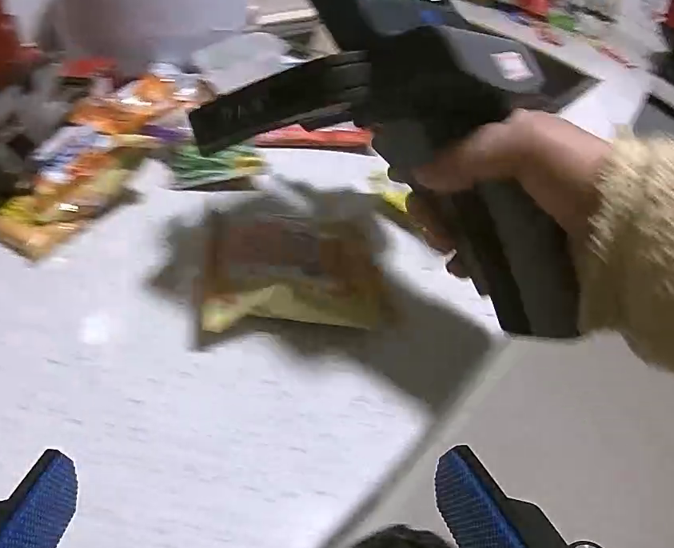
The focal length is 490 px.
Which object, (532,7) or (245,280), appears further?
(532,7)

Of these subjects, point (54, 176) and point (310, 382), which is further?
point (54, 176)

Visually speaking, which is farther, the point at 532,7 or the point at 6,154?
the point at 532,7

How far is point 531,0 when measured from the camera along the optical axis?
1.249 meters

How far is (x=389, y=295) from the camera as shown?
0.271 metres

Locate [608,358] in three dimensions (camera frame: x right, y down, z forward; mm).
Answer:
(877, 241, 1391)

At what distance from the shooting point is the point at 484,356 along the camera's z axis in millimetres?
262

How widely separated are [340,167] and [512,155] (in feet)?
0.733

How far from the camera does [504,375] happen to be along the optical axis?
4.170 ft

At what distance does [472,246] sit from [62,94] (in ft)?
1.203

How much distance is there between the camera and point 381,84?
0.552ft

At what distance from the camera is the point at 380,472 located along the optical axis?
0.666 ft

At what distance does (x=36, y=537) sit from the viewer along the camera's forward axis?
0.264 ft

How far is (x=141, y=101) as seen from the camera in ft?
1.210

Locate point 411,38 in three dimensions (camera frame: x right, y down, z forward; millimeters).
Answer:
(28, -81, 156)

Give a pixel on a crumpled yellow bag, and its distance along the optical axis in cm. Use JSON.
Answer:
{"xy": [296, 278], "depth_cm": 26.0}

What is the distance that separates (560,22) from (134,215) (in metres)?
1.522

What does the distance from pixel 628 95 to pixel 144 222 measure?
38.42 inches
